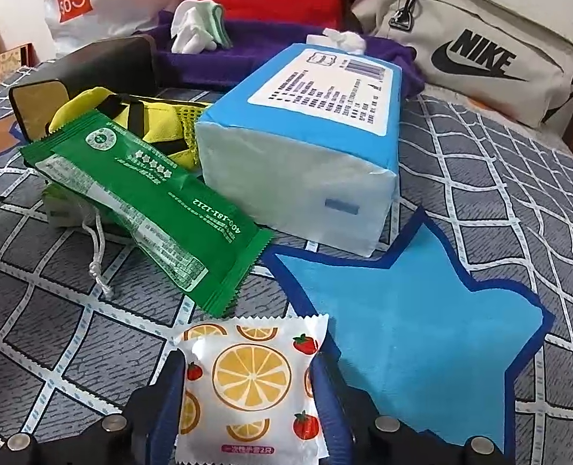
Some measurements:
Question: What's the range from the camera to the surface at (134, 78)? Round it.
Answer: Around 25 cm.

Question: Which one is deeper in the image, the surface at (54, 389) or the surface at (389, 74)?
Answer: The surface at (389, 74).

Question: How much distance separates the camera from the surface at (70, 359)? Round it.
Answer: Around 11 cm.

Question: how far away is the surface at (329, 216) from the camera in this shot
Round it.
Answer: Around 15 cm.

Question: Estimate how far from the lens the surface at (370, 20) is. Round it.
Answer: Around 39 cm.

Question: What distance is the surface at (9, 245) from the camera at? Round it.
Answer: Around 14 cm.

